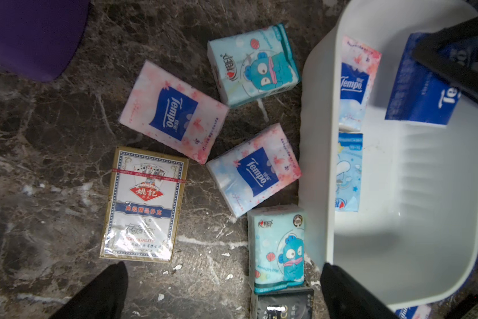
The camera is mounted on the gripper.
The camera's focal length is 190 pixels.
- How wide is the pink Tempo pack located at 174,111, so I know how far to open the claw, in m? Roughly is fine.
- about 0.05 metres
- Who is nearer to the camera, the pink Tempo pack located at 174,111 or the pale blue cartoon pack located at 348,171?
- the pink Tempo pack
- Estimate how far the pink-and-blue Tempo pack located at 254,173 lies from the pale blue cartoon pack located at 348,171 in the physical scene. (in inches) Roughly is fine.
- about 4 inches
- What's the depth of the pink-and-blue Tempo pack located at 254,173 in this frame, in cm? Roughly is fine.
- about 17 centimetres
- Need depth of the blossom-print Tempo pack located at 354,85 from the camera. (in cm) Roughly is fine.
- about 18 centimetres
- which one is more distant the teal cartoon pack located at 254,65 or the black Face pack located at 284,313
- the black Face pack
